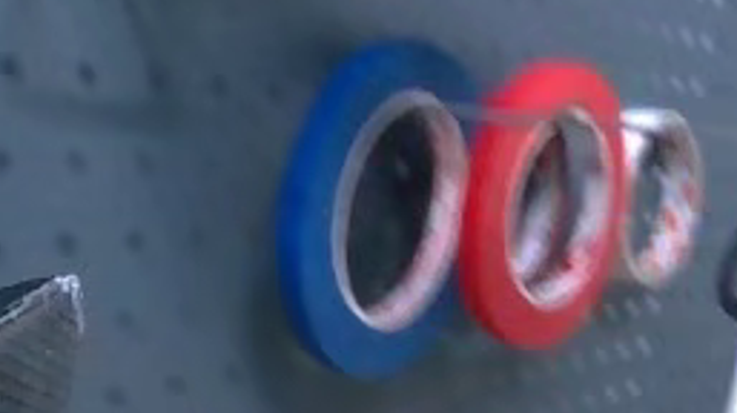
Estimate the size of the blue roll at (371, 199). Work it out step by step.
Actual size ≈ 10.9 cm
Endpoints: (355, 377), (386, 45)
Size in pixels = √((386 − 355)² + (377 − 45)²) = 333 px
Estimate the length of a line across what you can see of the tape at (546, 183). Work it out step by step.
Actual size ≈ 11.2 cm
Endpoints: (529, 349), (560, 61)
Size in pixels = √((560 − 529)² + (349 − 61)²) = 290 px
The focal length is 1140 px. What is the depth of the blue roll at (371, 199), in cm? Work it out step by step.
Distance from the camera = focal length × actual size ÷ size in pixels = 1140 × 10.9 ÷ 333 = 37.3 cm
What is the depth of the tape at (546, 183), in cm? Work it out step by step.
Distance from the camera = focal length × actual size ÷ size in pixels = 1140 × 11.2 ÷ 290 = 44.0 cm
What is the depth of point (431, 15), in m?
0.389
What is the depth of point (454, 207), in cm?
39.8
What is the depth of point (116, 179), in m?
0.310
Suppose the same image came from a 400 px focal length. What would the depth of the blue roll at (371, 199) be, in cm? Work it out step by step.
Distance from the camera = focal length × actual size ÷ size in pixels = 400 × 10.9 ÷ 333 = 13.1 cm
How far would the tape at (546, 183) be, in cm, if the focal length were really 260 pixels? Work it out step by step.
Distance from the camera = focal length × actual size ÷ size in pixels = 260 × 11.2 ÷ 290 = 10.0 cm
